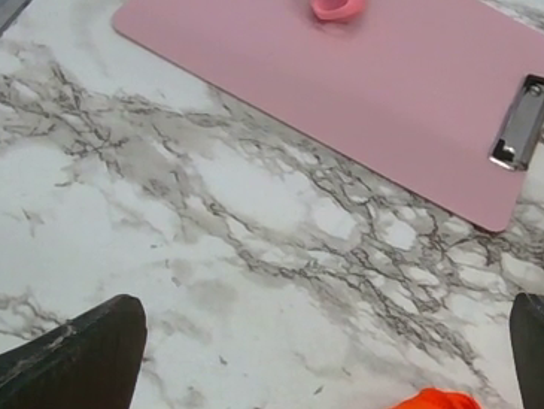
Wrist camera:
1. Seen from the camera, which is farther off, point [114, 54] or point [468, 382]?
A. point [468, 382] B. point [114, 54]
B
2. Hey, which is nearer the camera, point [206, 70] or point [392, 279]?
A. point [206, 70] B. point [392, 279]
B
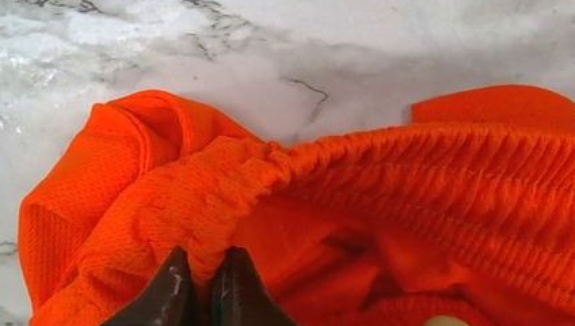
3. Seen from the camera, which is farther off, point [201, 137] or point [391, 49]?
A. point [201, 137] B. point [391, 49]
B
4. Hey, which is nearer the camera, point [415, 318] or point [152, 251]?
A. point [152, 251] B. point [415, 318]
A
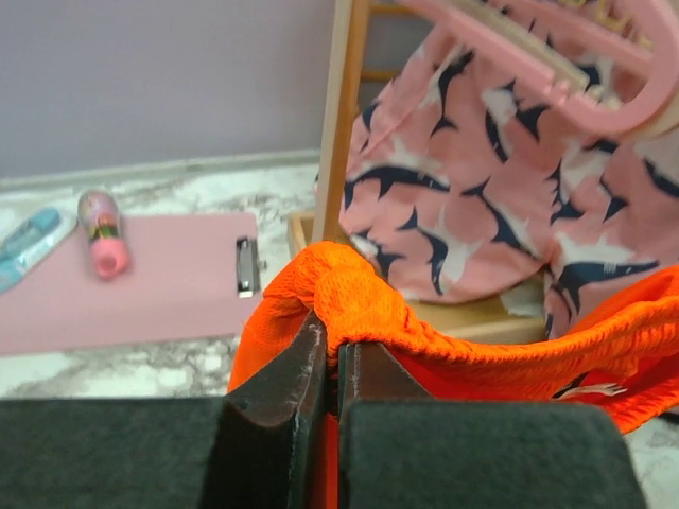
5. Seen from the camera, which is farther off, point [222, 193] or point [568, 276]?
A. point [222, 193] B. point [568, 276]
A
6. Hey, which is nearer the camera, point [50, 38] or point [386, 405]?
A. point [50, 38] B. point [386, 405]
B
